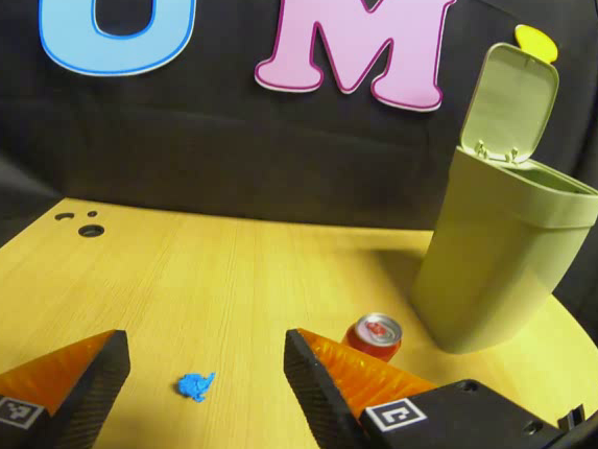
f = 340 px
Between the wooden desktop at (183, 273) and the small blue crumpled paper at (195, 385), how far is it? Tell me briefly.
Estimated: 9.4 in.
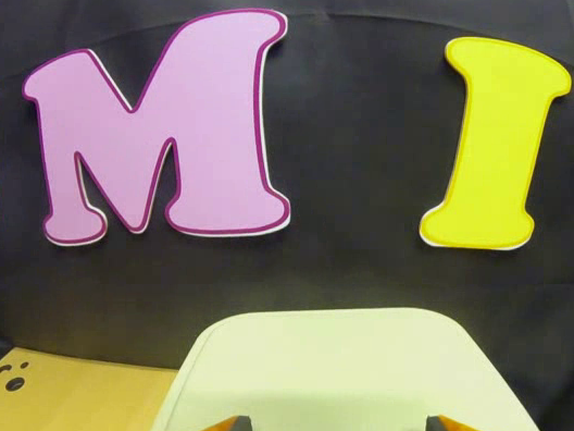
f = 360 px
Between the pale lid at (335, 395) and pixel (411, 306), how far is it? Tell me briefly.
Estimated: 12.1 in.
